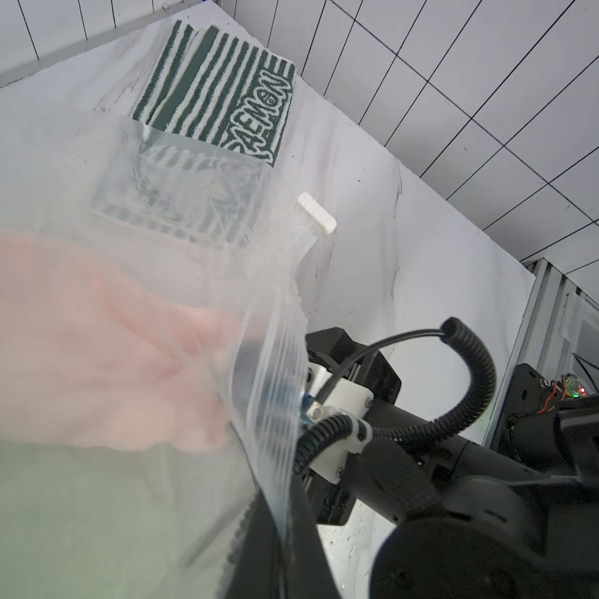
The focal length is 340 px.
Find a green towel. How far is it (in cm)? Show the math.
Pixel: (216, 96)
Endpoints: (155, 68), (288, 110)
Size in pixels = √((288 − 155)² + (110 − 68)²) = 139 px
Real size ≈ 18.9 cm
Distance = focal length × real size ÷ size in pixels = 340 × 18.9 ÷ 139 = 46.2 cm
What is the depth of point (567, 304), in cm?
51.1
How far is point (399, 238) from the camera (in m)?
0.47
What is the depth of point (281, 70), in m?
0.51
